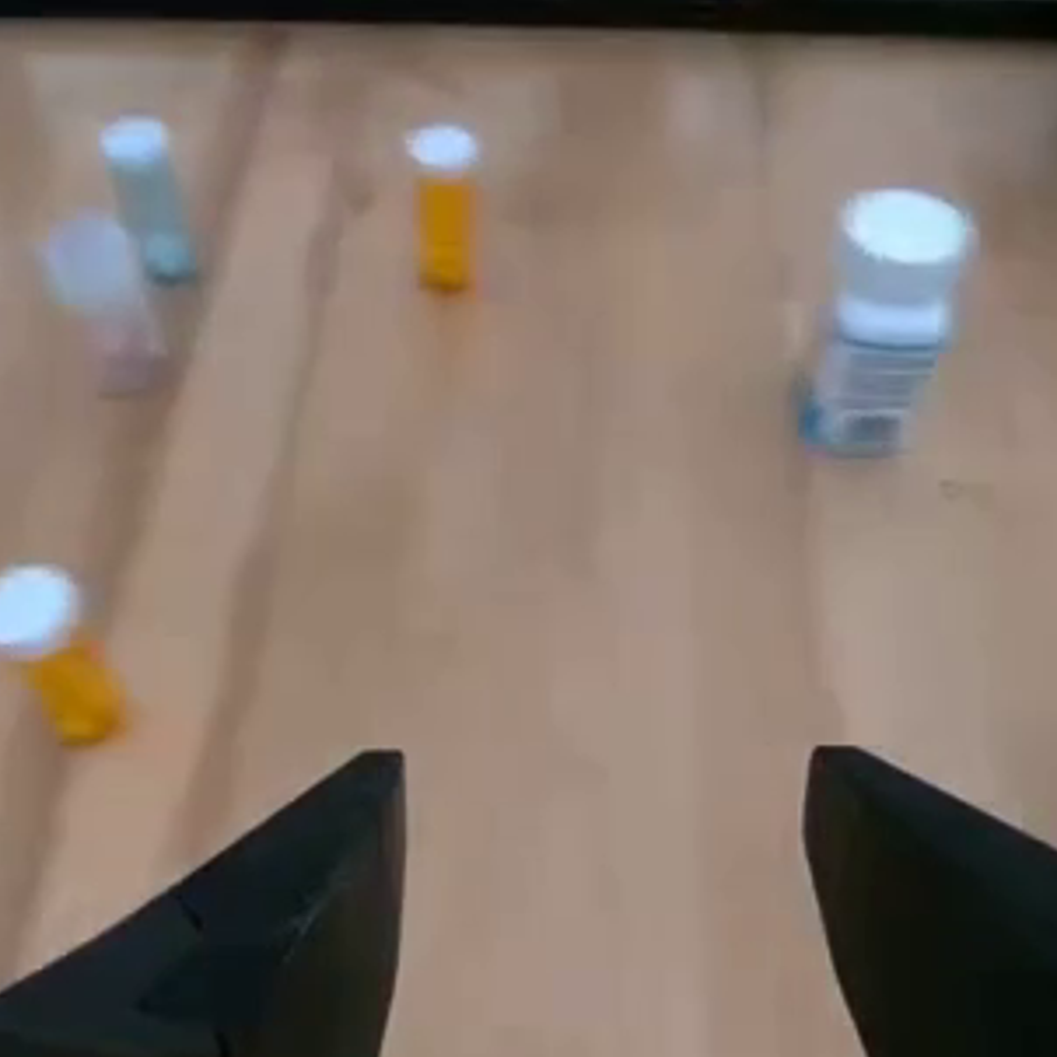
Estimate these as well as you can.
Can you confirm whether the white cap located at <904, 236> is wider than 2.7 inches? Answer in JSON. -> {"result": false}
Would the white cap located at <904, 236> need to be nudged right or left to be horizontally centred in the image? Answer in JSON. -> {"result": "left"}
